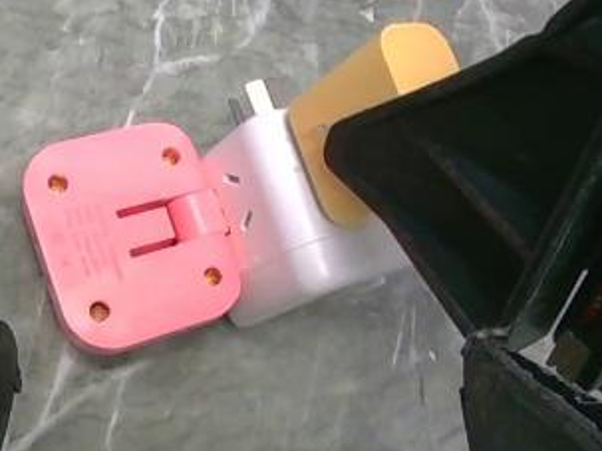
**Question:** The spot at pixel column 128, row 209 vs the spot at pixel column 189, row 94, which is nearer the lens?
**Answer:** Out of the spot at pixel column 128, row 209 and the spot at pixel column 189, row 94, closest to the camera is the spot at pixel column 128, row 209.

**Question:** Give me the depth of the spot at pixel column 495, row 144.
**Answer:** By my estimate, the spot at pixel column 495, row 144 is 0.167 m from the camera.

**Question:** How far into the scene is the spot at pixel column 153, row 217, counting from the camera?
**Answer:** The camera sees the spot at pixel column 153, row 217 at a depth of 0.239 m.

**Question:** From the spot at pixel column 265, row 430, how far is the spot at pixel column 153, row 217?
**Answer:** The vector from the spot at pixel column 265, row 430 to the spot at pixel column 153, row 217 has a length of 0.082 m.

